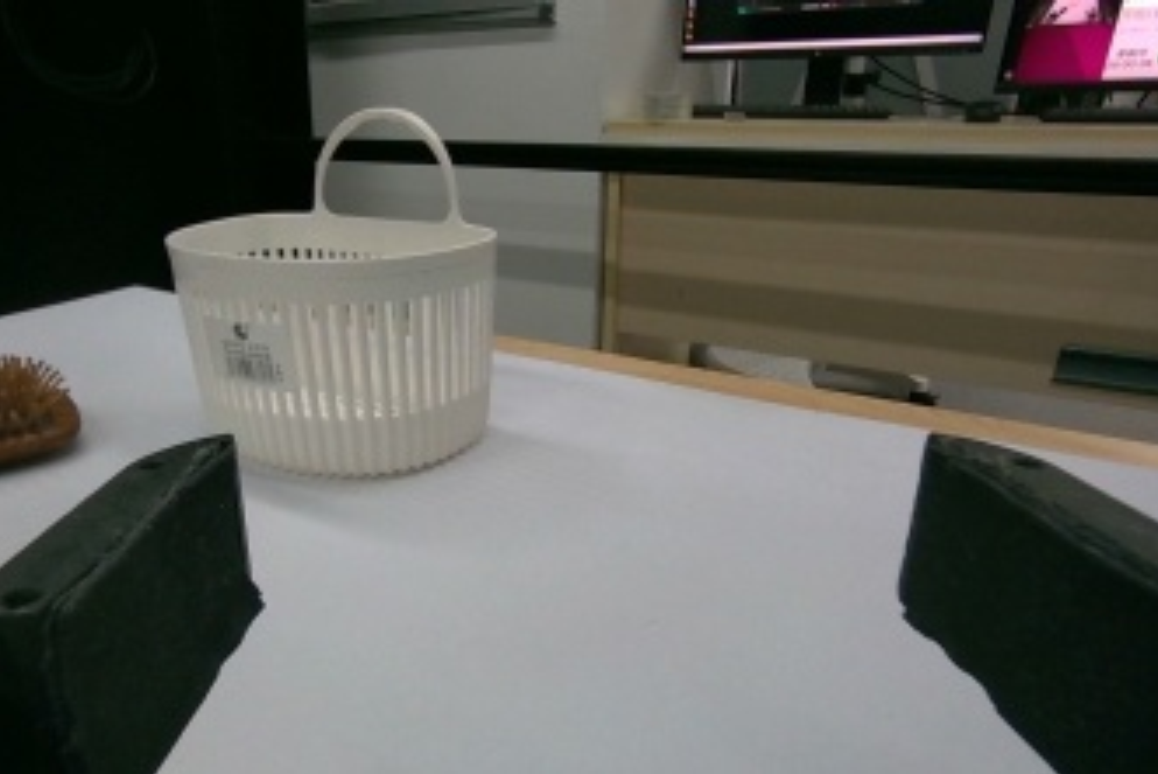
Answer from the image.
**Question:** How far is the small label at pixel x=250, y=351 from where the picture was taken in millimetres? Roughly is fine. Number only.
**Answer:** 324

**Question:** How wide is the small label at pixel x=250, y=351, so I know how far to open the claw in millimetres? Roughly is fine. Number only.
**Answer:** 25

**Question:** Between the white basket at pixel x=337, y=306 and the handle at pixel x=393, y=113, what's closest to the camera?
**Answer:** white basket

